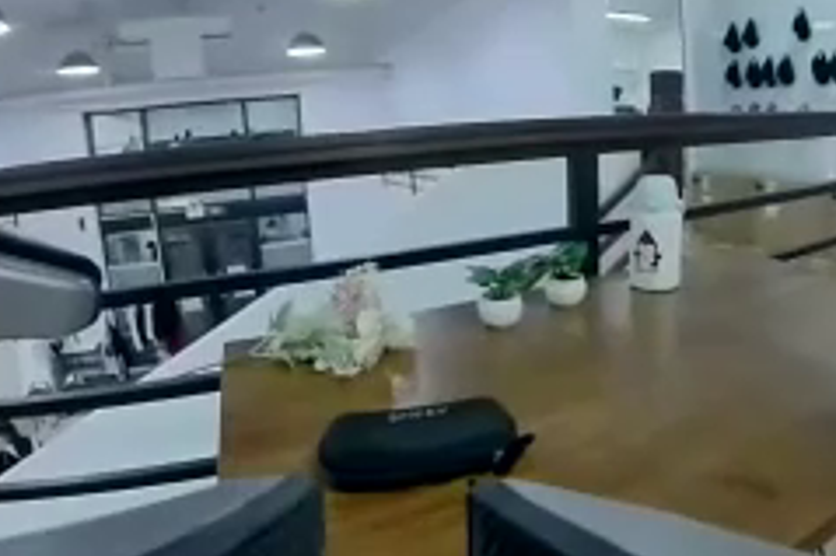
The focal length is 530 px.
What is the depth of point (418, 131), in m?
0.921
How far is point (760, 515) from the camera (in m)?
0.309
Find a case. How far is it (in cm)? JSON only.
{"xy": [428, 449], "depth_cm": 38.7}
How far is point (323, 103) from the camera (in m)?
6.242
